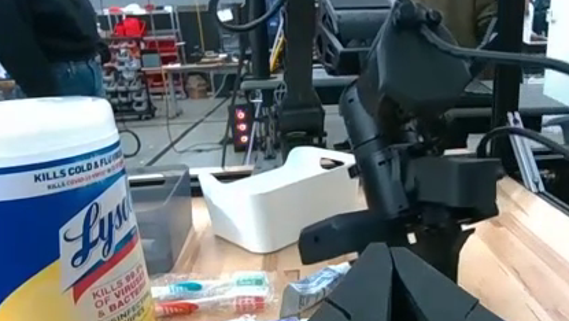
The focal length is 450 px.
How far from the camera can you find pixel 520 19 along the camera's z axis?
0.658 metres

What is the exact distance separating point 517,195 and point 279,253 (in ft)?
1.217

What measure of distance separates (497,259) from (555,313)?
10.0 cm

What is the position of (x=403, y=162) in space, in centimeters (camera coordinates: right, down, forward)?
(9.0, 0.1, 32.5)

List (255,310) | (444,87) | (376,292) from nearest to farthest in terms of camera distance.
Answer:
(376,292) → (444,87) → (255,310)

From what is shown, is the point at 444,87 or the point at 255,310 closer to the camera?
the point at 444,87

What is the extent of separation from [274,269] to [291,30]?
1.082 feet

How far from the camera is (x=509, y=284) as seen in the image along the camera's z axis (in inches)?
16.44

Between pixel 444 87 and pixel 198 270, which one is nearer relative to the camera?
pixel 444 87

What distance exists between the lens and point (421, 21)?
28.3cm

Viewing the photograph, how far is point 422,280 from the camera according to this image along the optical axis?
0.266 ft

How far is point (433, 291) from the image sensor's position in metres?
0.076

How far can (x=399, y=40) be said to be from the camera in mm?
287

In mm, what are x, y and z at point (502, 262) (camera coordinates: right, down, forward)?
(241, 113, 458)

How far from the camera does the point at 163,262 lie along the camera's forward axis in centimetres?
51.8

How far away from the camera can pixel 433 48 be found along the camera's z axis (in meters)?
0.283

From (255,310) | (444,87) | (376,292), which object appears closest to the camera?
(376,292)

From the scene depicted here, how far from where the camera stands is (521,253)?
0.471 metres

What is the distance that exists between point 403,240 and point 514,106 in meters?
0.536

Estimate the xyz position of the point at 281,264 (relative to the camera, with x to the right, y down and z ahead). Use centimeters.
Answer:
(-0.2, 11.9, 51.0)

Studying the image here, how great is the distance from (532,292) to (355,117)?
254 millimetres

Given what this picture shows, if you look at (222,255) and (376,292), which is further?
(222,255)

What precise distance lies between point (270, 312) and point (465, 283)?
199 millimetres
